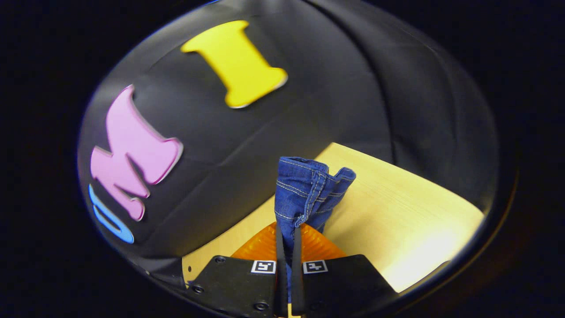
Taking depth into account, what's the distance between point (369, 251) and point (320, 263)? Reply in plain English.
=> Roughly 0.183 m in a straight line.
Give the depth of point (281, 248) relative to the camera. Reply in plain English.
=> Approximately 0.088 m.
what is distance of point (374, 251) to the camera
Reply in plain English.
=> 0.152 m.
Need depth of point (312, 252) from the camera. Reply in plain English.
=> I'd say 0.082 m.
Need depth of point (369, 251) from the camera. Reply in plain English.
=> 0.157 m, roughly.
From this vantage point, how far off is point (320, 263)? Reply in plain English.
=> The depth is 0.063 m.
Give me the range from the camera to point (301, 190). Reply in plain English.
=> It's about 0.119 m away.
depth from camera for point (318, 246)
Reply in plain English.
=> 0.089 m, roughly.
